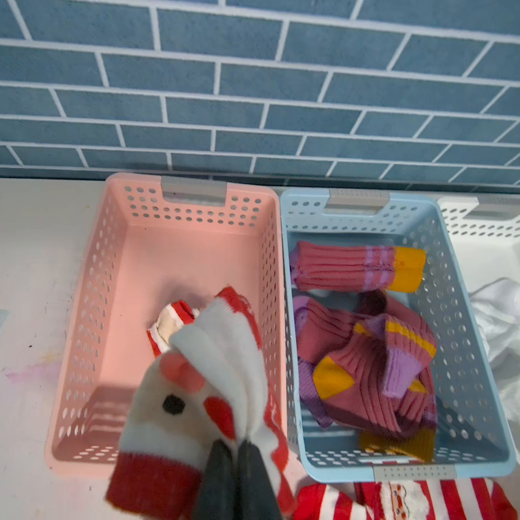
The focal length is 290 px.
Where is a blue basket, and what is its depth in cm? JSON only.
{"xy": [331, 217], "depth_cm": 40.3}
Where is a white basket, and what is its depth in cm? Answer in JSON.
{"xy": [519, 239], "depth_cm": 44.0}
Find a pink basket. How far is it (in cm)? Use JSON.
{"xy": [184, 237], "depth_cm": 42.0}
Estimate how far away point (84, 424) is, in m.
0.311
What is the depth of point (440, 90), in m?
0.347
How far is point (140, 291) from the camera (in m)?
0.384
